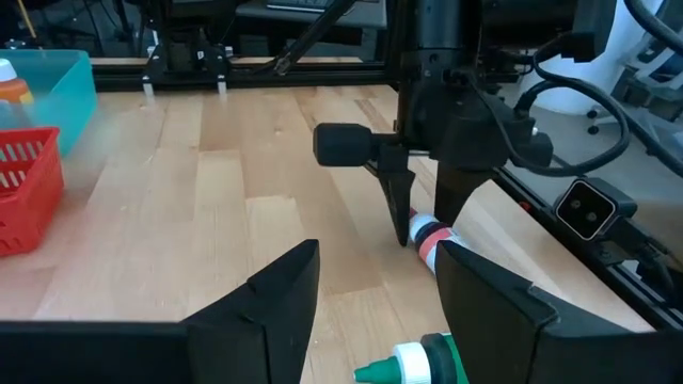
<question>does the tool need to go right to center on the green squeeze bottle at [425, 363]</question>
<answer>yes</answer>
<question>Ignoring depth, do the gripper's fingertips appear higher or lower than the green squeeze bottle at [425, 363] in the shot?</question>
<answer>higher</answer>
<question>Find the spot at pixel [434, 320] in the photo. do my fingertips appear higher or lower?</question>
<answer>higher</answer>
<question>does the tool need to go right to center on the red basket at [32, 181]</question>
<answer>no</answer>
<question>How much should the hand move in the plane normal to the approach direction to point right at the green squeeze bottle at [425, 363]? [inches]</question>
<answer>1.4 in to the right, then 3.8 in down</answer>
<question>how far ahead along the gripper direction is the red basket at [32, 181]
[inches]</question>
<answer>5.5 in</answer>
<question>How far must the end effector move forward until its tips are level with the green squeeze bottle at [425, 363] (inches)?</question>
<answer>2.0 in</answer>
